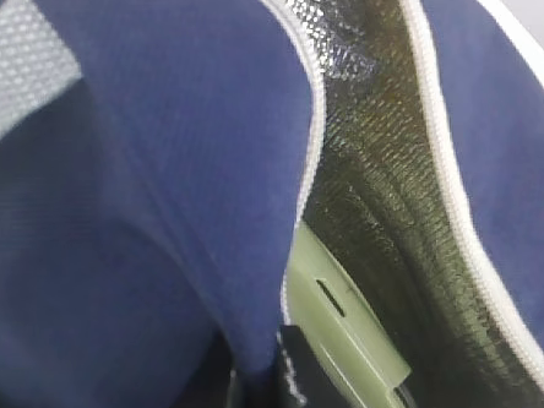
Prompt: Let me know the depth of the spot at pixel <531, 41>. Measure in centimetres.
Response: 68.0 centimetres.

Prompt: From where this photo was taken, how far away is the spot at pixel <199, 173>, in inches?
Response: 3.8 inches.

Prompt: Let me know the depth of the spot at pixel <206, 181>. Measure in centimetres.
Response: 9.8 centimetres.

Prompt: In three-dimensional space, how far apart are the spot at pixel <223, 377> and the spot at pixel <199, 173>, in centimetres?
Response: 3.6 centimetres.

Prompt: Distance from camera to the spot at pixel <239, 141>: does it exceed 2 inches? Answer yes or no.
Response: Yes.

